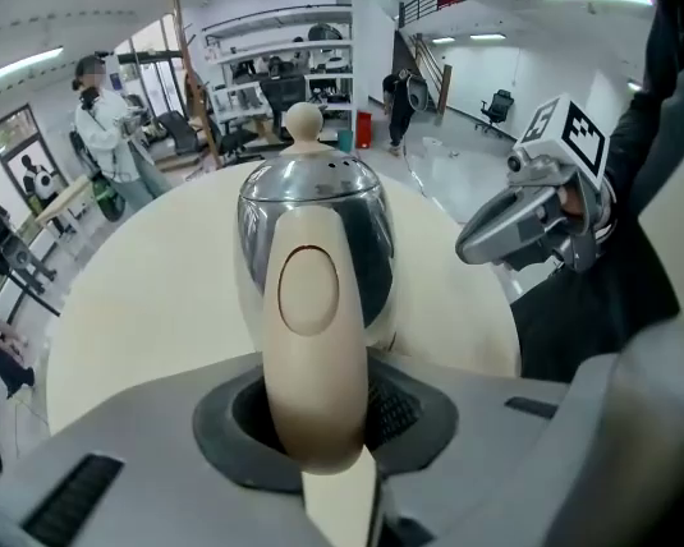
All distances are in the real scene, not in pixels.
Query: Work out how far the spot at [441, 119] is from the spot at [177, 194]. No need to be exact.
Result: About 584cm.
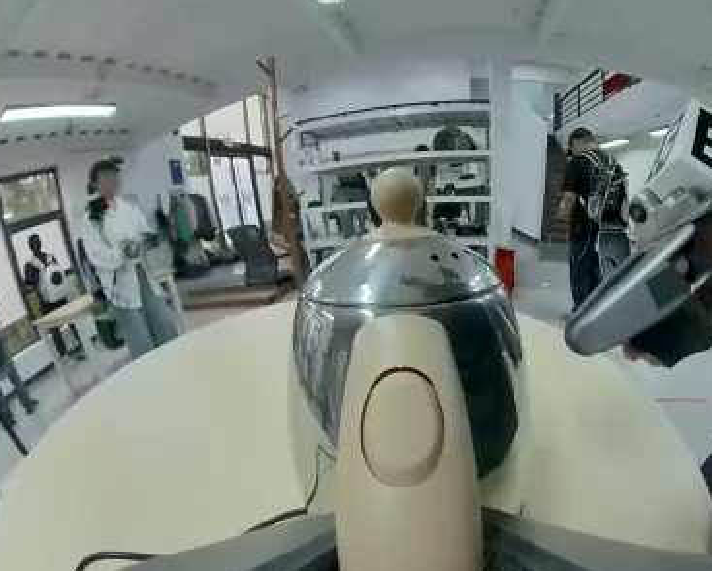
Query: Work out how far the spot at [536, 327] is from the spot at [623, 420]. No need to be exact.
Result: About 28cm.
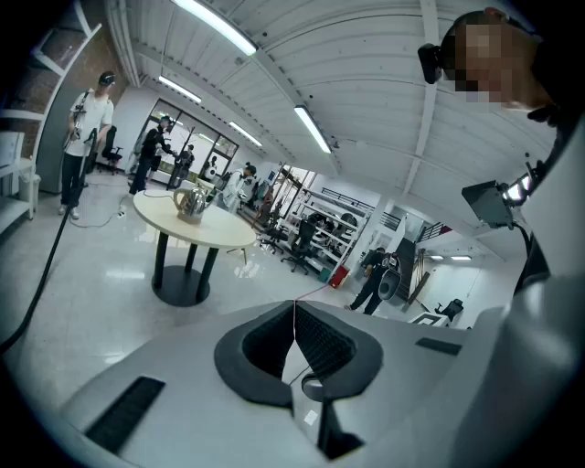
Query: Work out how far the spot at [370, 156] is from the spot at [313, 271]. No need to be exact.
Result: About 299cm.
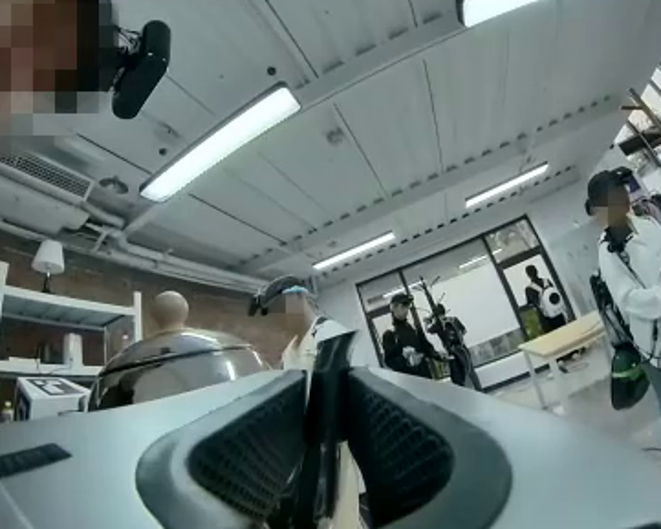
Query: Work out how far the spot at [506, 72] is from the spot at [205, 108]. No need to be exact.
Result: About 248cm.
